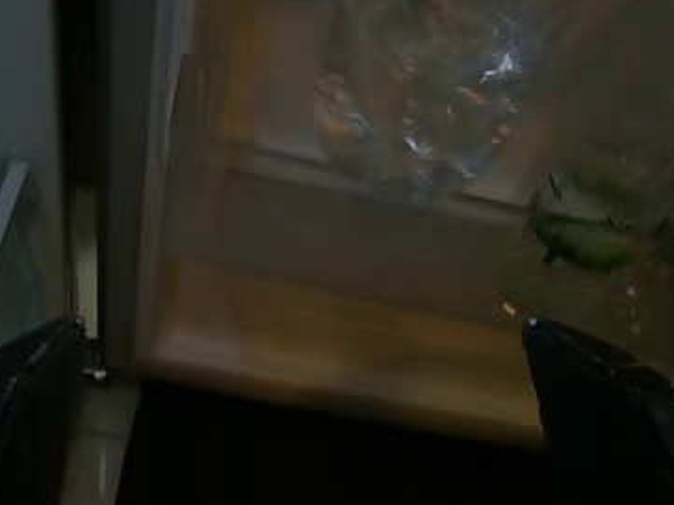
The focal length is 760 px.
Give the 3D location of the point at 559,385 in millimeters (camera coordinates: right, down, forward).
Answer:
(28, 17, 98)

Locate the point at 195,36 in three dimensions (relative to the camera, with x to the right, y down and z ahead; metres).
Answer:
(-0.079, -0.121, 0.415)

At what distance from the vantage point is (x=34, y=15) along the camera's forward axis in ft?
1.42

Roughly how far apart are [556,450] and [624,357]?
0.02 metres

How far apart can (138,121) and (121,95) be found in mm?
20

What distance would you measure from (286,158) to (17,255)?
21.3cm

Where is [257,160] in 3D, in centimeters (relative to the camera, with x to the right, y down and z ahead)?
(-5.2, -6.0, 48.5)

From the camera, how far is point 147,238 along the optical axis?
1.804 ft

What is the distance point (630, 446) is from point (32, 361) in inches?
2.66

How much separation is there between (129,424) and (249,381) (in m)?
0.13

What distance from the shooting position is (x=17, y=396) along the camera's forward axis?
0.253 feet

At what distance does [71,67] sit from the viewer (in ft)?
1.53

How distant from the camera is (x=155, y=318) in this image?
0.64 metres

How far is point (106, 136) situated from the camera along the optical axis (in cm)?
48.8

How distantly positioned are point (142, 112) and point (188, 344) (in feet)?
0.91

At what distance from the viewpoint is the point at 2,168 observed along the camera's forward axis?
502mm

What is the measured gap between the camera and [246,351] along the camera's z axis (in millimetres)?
701

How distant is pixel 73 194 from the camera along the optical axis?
21.40 inches
